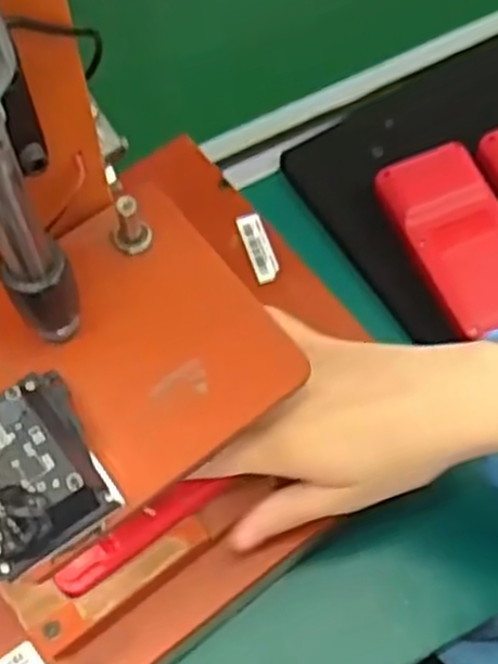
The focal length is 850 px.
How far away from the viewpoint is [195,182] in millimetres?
480

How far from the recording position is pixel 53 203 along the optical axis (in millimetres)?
330

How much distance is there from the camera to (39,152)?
300mm

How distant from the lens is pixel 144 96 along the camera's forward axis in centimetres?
105.2

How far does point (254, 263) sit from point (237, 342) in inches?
5.26

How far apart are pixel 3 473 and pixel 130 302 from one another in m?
0.089

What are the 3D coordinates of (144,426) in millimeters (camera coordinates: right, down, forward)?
(-39, 36, 319)

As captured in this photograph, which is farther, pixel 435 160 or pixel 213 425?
pixel 435 160

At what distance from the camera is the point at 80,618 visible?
13.89 inches

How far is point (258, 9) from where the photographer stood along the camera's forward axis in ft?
3.454

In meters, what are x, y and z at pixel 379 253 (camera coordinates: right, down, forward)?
(0.081, -0.047, 0.536)

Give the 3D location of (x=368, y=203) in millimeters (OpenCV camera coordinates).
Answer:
(75, -79, 545)

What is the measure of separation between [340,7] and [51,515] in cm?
92.1

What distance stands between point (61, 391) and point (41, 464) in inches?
1.52

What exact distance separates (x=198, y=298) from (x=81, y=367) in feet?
0.173

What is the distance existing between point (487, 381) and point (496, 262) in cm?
16.8

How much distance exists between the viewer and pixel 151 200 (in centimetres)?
36.0

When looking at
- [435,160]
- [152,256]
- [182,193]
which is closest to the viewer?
[152,256]

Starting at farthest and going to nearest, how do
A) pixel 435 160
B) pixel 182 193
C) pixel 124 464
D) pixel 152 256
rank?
pixel 435 160 > pixel 182 193 > pixel 152 256 > pixel 124 464

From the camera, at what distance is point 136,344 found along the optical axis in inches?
13.15

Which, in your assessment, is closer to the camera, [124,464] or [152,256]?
[124,464]

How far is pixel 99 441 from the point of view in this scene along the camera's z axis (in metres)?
0.316
